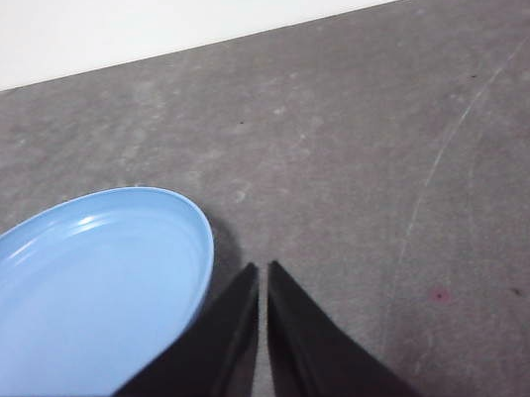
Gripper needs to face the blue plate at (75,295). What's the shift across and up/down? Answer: 12.6 cm to the left and 11.8 cm down.
